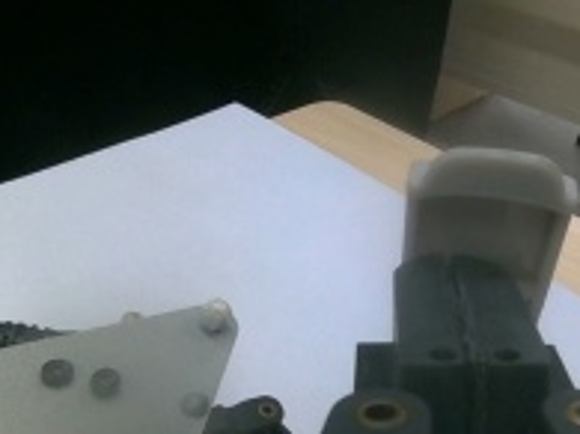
Distance from the spot at pixel (4, 87) to the spot at pixel (322, 19)? Use m. Roughly is fine. Format: JSON
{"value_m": 0.51}
Which object has the greater depth, the spot at pixel (340, 1) or the spot at pixel (52, 135)? Format: JSON
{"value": "spot at pixel (340, 1)"}
How far away from the viewer does the spot at pixel (295, 289) sit? Use m. Roughly is fine. Format: JSON
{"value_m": 0.35}
The spot at pixel (278, 13) is how far from the camera? Use m. Roughly is fine. Format: JSON
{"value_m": 1.03}
Which of the spot at pixel (4, 87) or the spot at pixel (153, 387) is the shorter distance from the camera? Format: JSON
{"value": "spot at pixel (153, 387)"}
Camera-to-spot at pixel (322, 19) range? Use m. Roughly is fine. Format: JSON
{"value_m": 1.10}
how far is it the spot at pixel (340, 1) to the spot at pixel (52, 135)
Use m. Roughly is fine. Format: JSON
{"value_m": 0.52}
